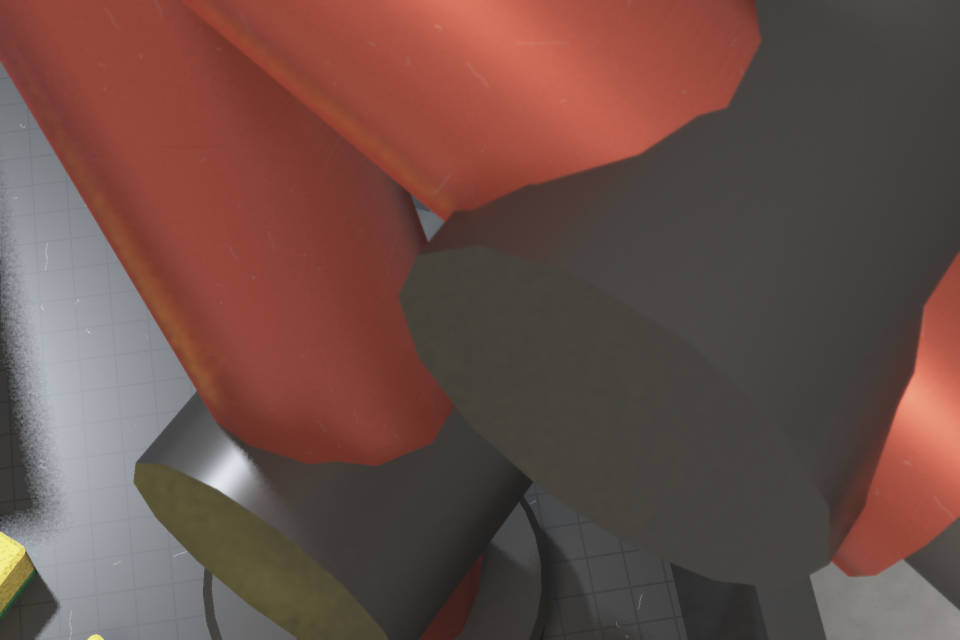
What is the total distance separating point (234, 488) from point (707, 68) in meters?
0.237

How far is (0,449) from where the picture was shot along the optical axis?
0.778 metres

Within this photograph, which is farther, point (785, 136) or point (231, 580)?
point (231, 580)

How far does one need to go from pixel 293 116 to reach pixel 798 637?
0.286 m

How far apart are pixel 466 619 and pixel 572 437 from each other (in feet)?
1.092

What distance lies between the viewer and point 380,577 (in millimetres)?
536

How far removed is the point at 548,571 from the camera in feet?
2.385

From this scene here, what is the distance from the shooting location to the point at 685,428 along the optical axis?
0.354 m

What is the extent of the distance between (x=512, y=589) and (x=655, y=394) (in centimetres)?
38.1

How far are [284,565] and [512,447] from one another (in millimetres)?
157

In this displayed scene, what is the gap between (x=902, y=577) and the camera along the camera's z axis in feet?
5.715

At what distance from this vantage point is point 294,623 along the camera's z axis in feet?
1.975

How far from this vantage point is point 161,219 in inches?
17.54

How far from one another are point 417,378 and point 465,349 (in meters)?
0.138

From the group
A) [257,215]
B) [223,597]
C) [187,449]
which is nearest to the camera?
[257,215]

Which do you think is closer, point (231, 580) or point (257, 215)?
point (257, 215)

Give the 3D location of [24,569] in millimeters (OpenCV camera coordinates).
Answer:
(-191, 104, 735)

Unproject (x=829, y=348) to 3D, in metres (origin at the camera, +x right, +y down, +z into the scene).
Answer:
(0.067, 0.005, 0.338)

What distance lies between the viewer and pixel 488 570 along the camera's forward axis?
723 mm

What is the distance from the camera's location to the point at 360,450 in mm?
530

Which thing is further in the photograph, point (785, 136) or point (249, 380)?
point (249, 380)

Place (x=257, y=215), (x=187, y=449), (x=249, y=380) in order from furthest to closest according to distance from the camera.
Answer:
(x=187, y=449)
(x=249, y=380)
(x=257, y=215)

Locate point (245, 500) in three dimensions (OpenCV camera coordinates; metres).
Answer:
(-0.070, 0.054, 0.527)
